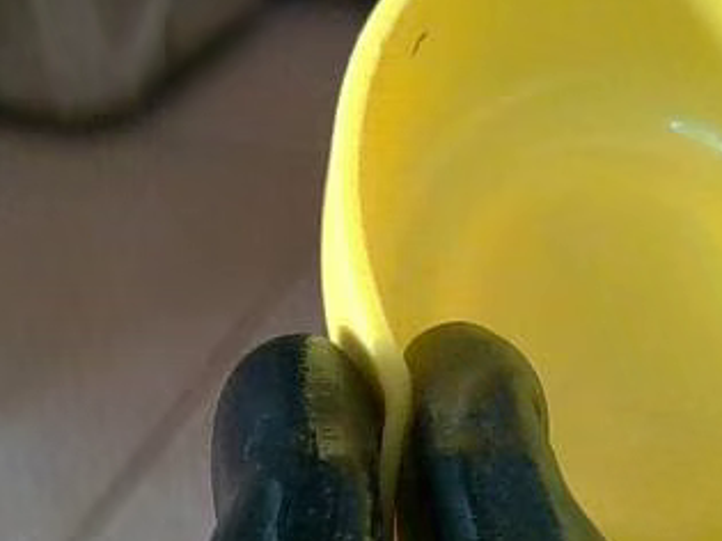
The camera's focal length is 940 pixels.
What's the camera's distance to point (665, 340)?
A) 15.5 cm
B) 26.0 cm
-> A
What's the camera's distance to point (342, 317)?
A) 28.0 cm
B) 9.8 cm
C) 16.5 cm
-> B
What's the camera's distance to point (99, 230)?
A) 6.4 cm
B) 50.8 cm
C) 12.7 cm
D) 25.4 cm
-> D
What's the camera's distance to point (704, 79)?
A) 16.5 cm
B) 31.5 cm
C) 114.8 cm
D) 60.1 cm
-> A
What's the camera's distance to point (592, 191)?
A) 62.2 cm
B) 31.7 cm
C) 8.2 cm
D) 16.2 cm
-> D
What's the camera's distance to point (202, 122)?
A) 29.3 cm
B) 58.2 cm
-> A
Camera-to-point (301, 429) range?
A) 15.1 cm
B) 7.4 cm
C) 10.6 cm
D) 5.2 cm
-> B
How long would a straight line from point (704, 79) to point (342, 317) be?
A) 9.8 cm
B) 45.2 cm
C) 4.6 cm
D) 21.1 cm
-> A
